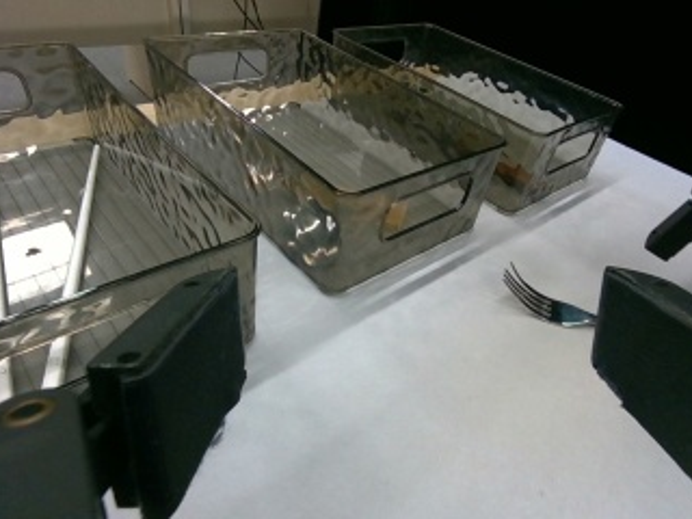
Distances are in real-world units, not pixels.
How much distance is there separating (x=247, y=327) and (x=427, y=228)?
0.453 ft

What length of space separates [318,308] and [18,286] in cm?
16.5

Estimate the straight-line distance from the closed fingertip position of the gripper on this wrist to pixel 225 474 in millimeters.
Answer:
145

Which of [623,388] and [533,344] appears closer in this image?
[623,388]

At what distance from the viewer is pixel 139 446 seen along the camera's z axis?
6.6cm

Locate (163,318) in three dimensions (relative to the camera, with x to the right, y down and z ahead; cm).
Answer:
(-2.9, 0.9, 7.7)

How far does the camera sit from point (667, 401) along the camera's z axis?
77 mm

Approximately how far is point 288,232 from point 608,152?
422 mm

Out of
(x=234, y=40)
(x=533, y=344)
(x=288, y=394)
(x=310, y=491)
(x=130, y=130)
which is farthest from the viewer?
(x=234, y=40)

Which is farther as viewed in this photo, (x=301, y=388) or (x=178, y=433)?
(x=301, y=388)

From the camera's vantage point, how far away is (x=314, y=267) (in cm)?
29.5

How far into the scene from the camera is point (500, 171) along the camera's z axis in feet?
1.254

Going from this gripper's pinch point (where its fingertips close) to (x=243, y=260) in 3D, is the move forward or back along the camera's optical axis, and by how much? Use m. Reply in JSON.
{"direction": "forward", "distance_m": 0.104}

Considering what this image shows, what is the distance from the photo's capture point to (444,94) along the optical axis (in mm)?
397

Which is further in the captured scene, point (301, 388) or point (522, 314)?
point (522, 314)

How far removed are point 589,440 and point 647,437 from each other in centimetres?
3.5

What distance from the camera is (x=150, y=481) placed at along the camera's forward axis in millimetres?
68

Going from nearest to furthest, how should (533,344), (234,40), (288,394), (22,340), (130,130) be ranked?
1. (22,340)
2. (288,394)
3. (533,344)
4. (130,130)
5. (234,40)

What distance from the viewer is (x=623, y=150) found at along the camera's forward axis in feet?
1.753

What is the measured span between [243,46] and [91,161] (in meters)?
0.170

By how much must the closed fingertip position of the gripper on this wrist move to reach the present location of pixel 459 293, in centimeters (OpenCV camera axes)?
(5.8, 1.5, 19.9)

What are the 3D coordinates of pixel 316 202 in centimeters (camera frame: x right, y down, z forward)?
(-1.6, -3.2, 26.4)

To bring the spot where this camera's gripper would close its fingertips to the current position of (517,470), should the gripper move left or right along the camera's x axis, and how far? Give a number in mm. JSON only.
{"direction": "right", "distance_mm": 65}

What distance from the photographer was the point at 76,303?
0.571 feet

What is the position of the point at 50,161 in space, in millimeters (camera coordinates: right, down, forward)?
(-220, -74, 368)

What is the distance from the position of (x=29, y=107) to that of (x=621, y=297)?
415mm

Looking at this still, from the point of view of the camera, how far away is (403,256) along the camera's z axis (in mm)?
321
